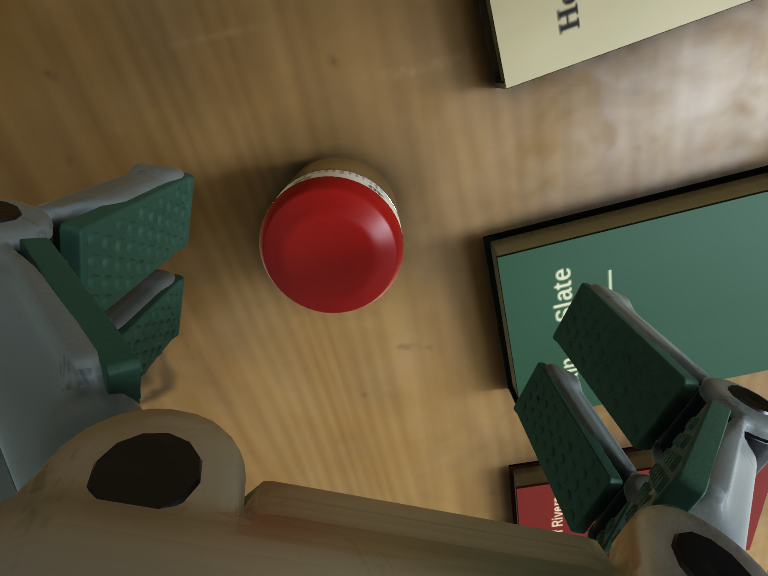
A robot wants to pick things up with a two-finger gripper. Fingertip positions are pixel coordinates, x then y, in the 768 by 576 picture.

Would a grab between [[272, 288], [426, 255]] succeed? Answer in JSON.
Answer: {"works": true}

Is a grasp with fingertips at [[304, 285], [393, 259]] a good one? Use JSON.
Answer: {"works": false, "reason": "finger_hits_object"}

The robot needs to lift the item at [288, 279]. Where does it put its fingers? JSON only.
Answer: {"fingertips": [[247, 206], [421, 252]]}

